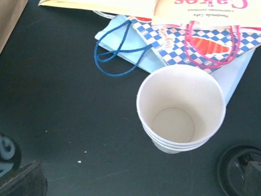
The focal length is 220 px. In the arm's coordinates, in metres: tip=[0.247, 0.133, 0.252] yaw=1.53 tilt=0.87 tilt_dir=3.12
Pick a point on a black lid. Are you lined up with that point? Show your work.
Black lid: pixel (232, 173)
Going straight down, the gripper lands at: (148, 187)
Error right in the image ≈ 0.115 m
Error up in the image ≈ 0.018 m
Image right, in the arm's axes = (cos(yaw), sin(yaw)) = (cos(1.53), sin(1.53)) = (0.041, 0.999)
Image up, in the arm's axes = (-sin(yaw), cos(yaw)) = (-0.999, 0.041)
Move = error right × image right + error up × image up = 0.115 × (0.041, 0.999) + 0.018 × (-0.999, 0.041) = (-0.013, 0.116) m
Target = tip + move = (0.247, 0.133) + (-0.013, 0.116) = (0.234, 0.249) m
Length of the move = √((-0.013)² + 0.116²) = 0.117 m
Lined up (within 0.02 m)? 0.117 ≥ 0.02, so no
